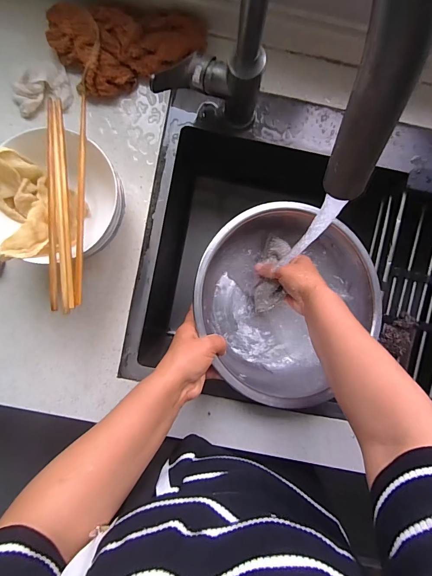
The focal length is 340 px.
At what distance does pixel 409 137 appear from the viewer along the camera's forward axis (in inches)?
19.58

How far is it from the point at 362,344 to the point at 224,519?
22.9 cm

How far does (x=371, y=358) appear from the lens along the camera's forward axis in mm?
366

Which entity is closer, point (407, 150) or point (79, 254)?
point (79, 254)

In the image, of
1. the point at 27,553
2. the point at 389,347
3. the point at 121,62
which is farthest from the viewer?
the point at 389,347

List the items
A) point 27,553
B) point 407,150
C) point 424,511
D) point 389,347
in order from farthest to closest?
point 389,347, point 407,150, point 27,553, point 424,511

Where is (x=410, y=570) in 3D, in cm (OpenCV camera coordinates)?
(13.0, 18.9, 22.4)

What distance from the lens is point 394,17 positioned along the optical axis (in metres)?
0.110

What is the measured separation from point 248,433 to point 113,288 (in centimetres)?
29.9

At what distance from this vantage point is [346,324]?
15.98 inches

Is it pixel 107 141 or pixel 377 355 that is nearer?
pixel 377 355

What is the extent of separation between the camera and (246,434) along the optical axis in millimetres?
511

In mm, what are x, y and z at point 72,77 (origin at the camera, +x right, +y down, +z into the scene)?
(-203, -298, 474)

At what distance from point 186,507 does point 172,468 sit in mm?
122

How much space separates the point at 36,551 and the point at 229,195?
973mm

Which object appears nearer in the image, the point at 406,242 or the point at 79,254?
the point at 79,254

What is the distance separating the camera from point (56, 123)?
1.217ft

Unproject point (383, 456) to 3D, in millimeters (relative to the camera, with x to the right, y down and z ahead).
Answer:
(158, 159, 316)

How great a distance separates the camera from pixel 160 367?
39.1 centimetres

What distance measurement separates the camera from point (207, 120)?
496 millimetres

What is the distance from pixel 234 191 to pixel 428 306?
673 mm

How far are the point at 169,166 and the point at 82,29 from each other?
19.7cm

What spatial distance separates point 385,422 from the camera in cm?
32.7
